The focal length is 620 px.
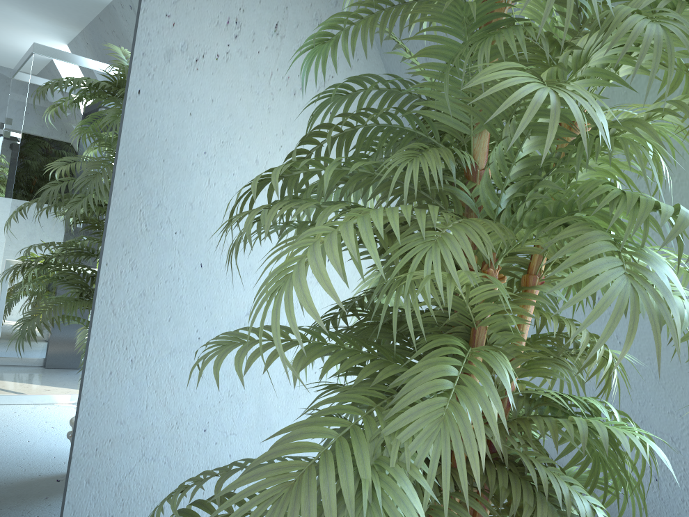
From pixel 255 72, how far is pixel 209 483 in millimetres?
1305

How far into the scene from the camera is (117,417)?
1782 millimetres

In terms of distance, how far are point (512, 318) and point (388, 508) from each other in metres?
0.32

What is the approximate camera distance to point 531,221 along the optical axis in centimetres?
91

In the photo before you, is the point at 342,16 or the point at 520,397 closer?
the point at 520,397

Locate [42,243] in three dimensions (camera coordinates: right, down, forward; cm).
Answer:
(-80, -4, 164)

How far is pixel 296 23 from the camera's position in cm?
199

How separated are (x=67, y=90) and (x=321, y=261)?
1279 millimetres

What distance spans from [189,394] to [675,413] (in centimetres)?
154

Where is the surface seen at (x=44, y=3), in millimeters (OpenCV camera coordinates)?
(-775, -659, 1595)

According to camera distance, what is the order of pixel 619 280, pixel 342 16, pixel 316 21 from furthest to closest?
1. pixel 316 21
2. pixel 342 16
3. pixel 619 280

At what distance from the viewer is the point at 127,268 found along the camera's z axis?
1759 millimetres

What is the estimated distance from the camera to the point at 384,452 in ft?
2.50

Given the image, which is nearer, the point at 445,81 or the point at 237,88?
the point at 445,81

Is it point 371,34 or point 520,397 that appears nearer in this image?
point 520,397

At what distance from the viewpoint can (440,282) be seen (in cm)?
74

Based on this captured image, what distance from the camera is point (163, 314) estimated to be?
1.83 m

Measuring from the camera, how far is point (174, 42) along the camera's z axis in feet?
5.82

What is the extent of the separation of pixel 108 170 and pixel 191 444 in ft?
2.83

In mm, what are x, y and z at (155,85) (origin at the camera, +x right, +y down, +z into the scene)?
(-537, -493, 1756)

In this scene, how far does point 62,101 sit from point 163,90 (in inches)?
10.7

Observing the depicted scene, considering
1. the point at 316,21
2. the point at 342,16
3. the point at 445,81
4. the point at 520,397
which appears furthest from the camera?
the point at 316,21

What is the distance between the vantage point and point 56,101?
1.63 metres
